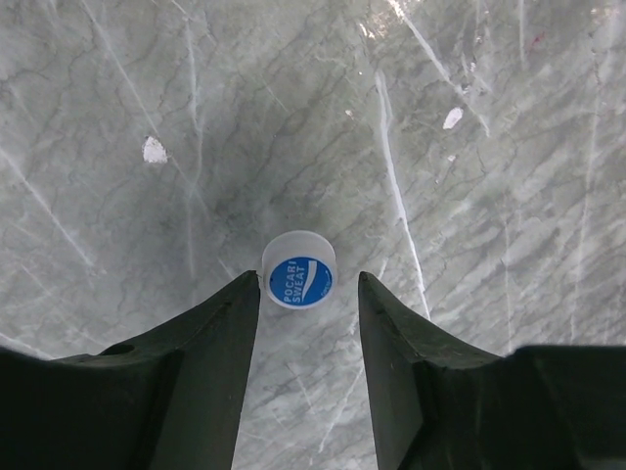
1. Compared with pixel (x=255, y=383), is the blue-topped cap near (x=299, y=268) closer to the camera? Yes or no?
yes
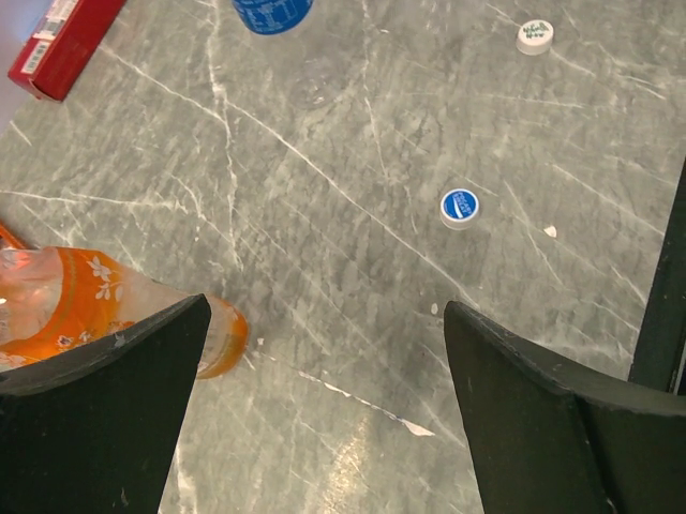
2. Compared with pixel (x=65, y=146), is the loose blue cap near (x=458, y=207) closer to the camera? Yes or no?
yes
